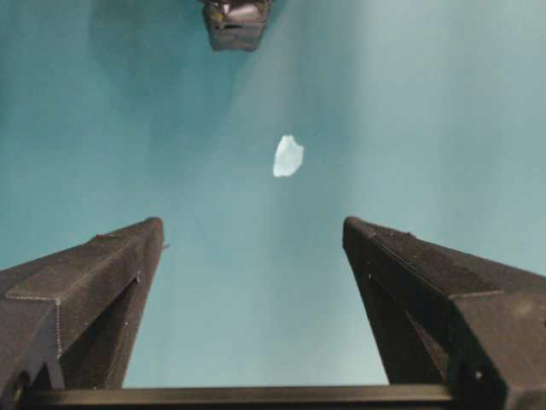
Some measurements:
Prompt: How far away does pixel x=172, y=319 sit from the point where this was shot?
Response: 243 mm

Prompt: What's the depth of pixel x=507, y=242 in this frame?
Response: 251 mm

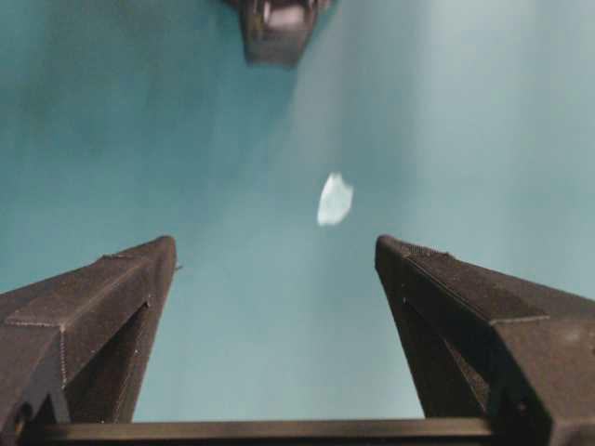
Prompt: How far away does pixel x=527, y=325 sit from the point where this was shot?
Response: 95 mm

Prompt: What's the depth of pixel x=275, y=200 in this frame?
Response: 229 mm

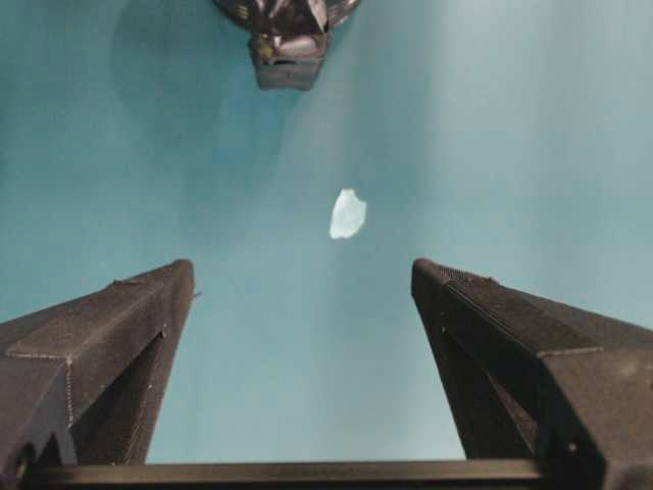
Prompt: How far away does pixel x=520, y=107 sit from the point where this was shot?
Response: 249 mm

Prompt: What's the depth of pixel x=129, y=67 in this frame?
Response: 240 mm

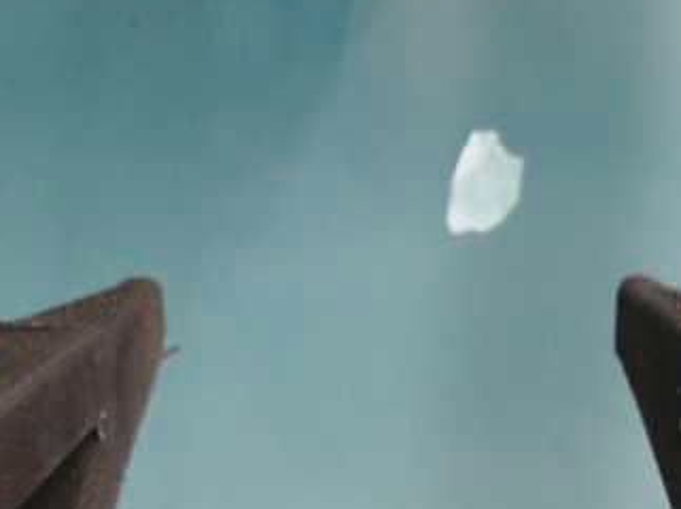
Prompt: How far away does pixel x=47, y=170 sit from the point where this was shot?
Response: 242 mm

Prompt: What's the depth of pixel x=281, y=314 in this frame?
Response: 241 mm

